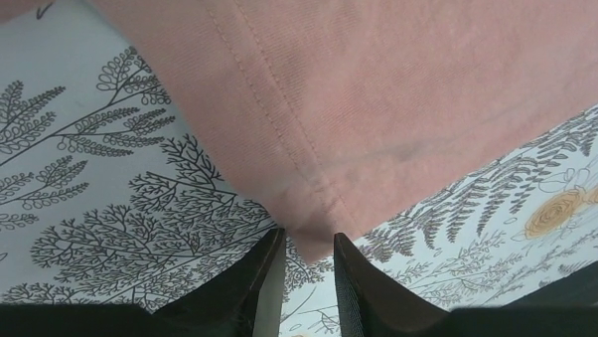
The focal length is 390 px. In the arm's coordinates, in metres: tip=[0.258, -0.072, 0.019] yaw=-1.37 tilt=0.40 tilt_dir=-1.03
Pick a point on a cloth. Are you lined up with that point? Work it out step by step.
Cloth: pixel (345, 82)
Where the gripper would land: (302, 231)
Offset right in the image ≈ 0.015 m
Offset up in the image ≈ 0.060 m
Image right, in the arm's axes = (cos(yaw), sin(yaw)) = (cos(-1.37), sin(-1.37)) = (0.199, -0.980)
Image up, in the arm's axes = (-sin(yaw), cos(yaw)) = (0.980, 0.199)
Move = offset right × image right + offset up × image up = 0.015 × (0.199, -0.980) + 0.060 × (0.980, 0.199) = (0.062, -0.003) m
Goal = tip + move = (0.258, -0.072) + (0.062, -0.003) = (0.320, -0.075) m
Distance to move = √(0.062² + (-0.003)²) = 0.062 m
Lined up (within 0.02 m)? 0.062 ≥ 0.02, so no
